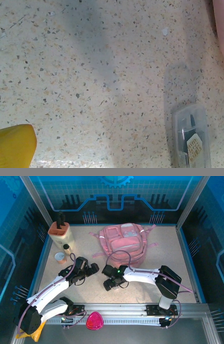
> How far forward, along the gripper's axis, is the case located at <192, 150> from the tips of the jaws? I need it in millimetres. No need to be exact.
approx. 99 millimeters
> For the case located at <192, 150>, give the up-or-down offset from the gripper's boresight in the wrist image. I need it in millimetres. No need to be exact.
down by 130 millimeters
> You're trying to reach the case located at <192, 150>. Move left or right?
right
